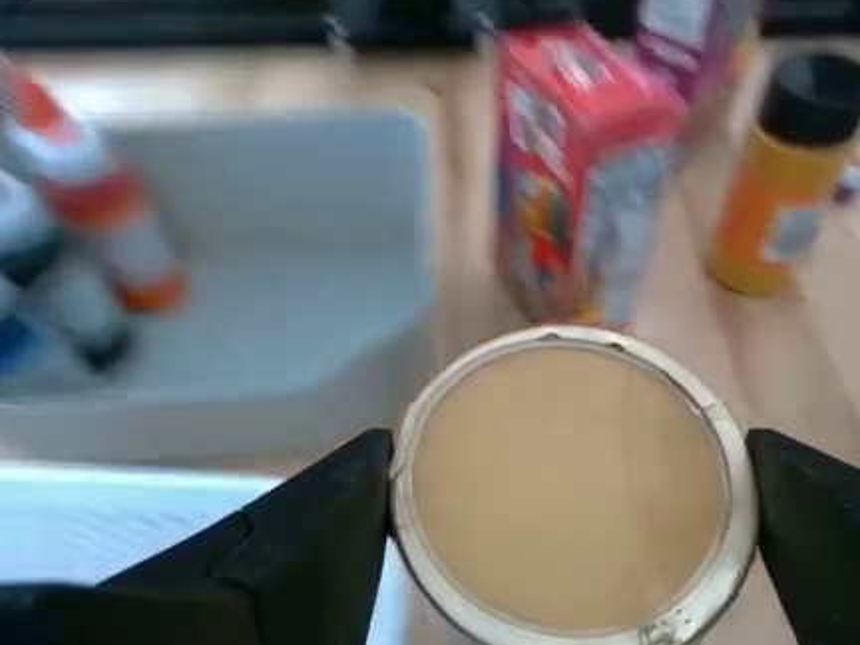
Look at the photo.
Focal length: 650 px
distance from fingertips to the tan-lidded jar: 0.9 centimeters
